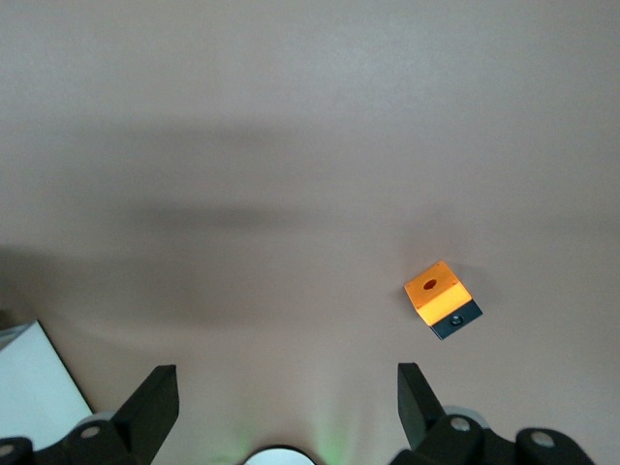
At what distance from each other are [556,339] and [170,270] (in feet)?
2.083

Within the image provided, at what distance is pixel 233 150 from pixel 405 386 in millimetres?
434

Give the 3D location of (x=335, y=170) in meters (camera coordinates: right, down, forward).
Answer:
(0.032, -0.087, 0.521)

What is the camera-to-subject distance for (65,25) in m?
0.458

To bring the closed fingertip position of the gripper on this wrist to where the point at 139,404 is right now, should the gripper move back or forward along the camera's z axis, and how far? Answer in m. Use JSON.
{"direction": "back", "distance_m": 0.044}

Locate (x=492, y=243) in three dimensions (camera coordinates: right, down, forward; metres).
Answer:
(0.270, 0.014, 0.559)

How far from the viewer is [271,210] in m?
0.540

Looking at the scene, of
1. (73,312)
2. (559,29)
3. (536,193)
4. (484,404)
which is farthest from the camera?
(484,404)

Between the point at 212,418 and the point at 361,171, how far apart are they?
0.511 m

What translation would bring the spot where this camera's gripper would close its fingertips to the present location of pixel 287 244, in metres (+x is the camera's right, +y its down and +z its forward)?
(-0.026, -0.044, 0.394)

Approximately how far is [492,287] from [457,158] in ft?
0.708

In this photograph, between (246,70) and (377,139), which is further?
(377,139)

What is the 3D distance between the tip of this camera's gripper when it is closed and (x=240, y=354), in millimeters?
493

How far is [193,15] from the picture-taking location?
0.455m

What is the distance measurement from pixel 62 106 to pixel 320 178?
355 mm

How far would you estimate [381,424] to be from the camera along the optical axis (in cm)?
68.0

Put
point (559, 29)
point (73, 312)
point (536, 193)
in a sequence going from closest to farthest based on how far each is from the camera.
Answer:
point (559, 29)
point (536, 193)
point (73, 312)

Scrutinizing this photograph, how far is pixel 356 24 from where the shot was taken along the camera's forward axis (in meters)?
0.458

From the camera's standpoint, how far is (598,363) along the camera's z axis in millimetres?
634

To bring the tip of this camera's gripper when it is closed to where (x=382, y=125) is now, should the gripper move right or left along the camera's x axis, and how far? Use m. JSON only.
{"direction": "right", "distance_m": 0.104}

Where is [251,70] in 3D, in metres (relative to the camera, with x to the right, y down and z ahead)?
(-0.078, -0.209, 0.476)

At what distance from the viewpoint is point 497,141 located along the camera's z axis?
20.00 inches

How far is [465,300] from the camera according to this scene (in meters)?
0.509

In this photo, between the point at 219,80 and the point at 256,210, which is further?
the point at 256,210

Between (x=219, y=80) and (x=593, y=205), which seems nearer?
(x=219, y=80)

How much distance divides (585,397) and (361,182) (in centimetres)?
56.7

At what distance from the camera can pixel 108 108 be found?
19.34 inches
